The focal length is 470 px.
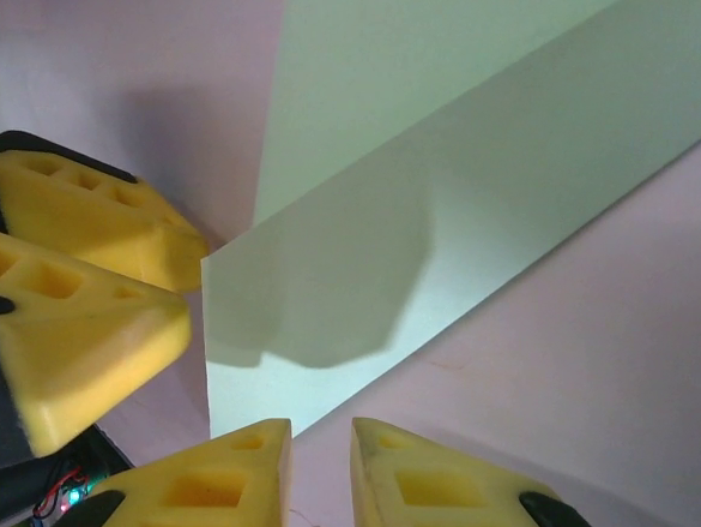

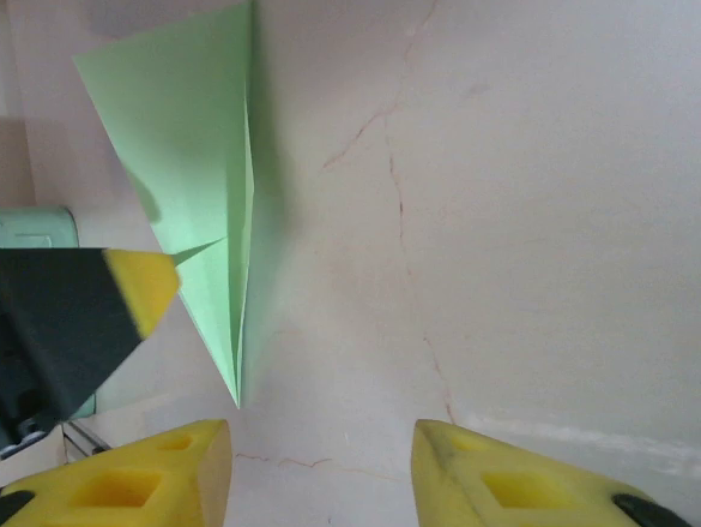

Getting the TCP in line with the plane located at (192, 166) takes 63 mm left and 16 mm up.
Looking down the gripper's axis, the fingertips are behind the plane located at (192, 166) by 159 mm.
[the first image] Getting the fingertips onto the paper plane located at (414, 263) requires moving 19 mm right, 30 mm up and 19 mm forward.
